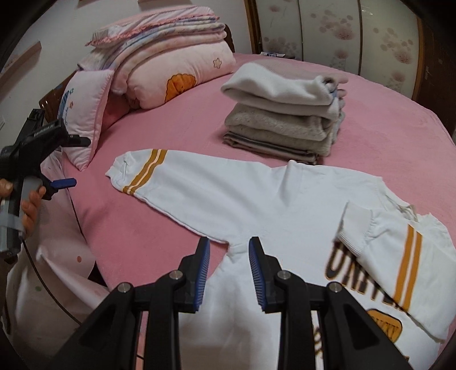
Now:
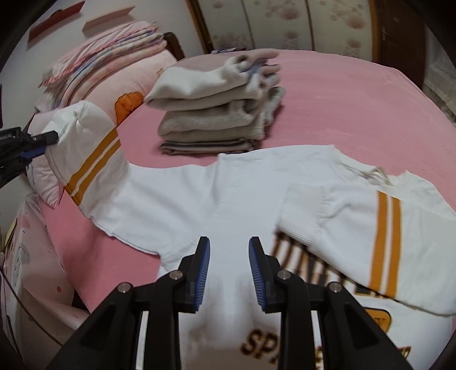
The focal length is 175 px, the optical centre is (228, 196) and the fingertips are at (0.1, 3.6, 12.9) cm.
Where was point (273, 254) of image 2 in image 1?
[330, 259]
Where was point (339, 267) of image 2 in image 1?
[376, 279]
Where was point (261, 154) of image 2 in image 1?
[325, 170]
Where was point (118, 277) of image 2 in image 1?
[162, 260]
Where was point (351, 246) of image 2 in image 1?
[385, 263]
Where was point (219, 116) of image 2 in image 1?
[298, 126]
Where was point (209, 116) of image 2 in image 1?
[288, 122]
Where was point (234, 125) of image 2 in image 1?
[309, 137]
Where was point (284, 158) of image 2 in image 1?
[342, 178]
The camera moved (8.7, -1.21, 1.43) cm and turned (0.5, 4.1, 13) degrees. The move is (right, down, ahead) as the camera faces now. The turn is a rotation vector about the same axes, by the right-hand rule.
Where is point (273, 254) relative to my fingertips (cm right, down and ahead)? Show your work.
Same point in image 1: (330, 259)
Lens distortion: too large to triangulate
Estimated depth ≈ 18.9 cm
Right of the camera ≈ 5.1 cm
Down from the camera ≈ 6.8 cm
Offset = (right, down, depth) - fingertips = (5.1, 6.8, 18.9) - (0.1, 3.6, 12.9) = (5.0, 3.2, 6.0) cm
Would closing now pinch that exact spot? no
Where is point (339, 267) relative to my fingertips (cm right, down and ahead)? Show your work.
Same point in image 1: (376, 279)
Lens distortion: too large to triangulate
Estimated depth ≈ 15.0 cm
Right of the camera ≈ 12.0 cm
Down from the camera ≈ 7.8 cm
Offset = (right, down, depth) - fingertips = (12.0, 7.8, 15.0) - (0.1, 3.6, 12.9) = (11.9, 4.2, 2.1) cm
Would closing now pinch that exact spot? no
